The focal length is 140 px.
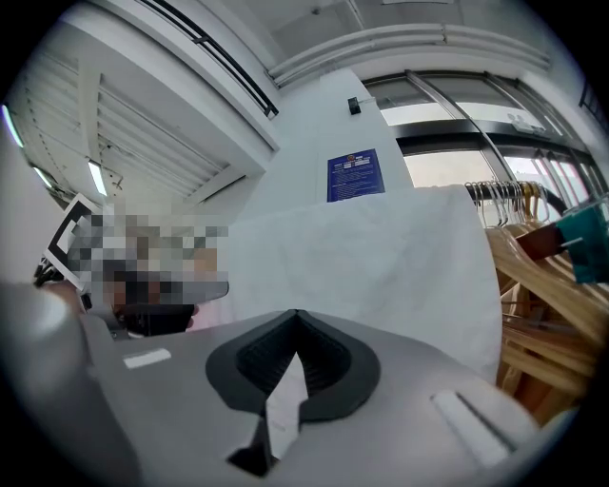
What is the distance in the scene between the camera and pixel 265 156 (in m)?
1.205

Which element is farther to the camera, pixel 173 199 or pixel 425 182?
pixel 173 199

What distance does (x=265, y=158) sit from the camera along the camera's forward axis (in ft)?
3.947

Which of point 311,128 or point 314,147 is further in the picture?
point 311,128

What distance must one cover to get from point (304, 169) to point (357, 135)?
1.422 feet

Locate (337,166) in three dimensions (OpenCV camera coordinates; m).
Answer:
(0.206, -0.445, 0.791)

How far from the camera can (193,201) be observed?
1883 mm

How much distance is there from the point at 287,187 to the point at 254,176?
53.8 cm

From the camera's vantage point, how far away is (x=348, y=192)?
2.298 feet

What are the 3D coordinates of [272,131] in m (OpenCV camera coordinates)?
(-0.283, -1.027, 1.142)

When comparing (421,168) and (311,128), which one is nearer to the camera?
(421,168)

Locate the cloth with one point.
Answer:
(380, 246)

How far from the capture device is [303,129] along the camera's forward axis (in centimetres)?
114.3

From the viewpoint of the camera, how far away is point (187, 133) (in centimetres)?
78.4

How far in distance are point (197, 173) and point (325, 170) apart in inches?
69.53

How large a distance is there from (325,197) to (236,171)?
1.133 meters

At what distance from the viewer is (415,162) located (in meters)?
0.907

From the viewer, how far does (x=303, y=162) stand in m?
0.970
